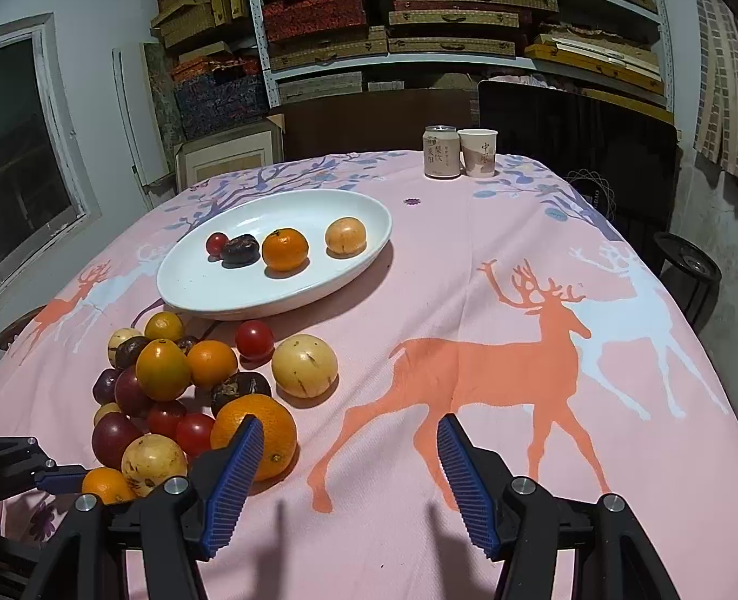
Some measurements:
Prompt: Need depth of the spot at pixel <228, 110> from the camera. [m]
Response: Roughly 1.426 meters.

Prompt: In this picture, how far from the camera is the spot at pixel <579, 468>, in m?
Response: Roughly 0.138 meters.

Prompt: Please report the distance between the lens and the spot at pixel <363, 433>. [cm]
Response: Roughly 17.3 centimeters.

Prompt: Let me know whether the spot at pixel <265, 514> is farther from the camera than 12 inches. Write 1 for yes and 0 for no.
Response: 0

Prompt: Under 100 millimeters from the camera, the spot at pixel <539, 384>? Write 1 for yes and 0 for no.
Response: 0

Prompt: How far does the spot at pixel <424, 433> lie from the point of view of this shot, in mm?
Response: Roughly 176 millimeters.

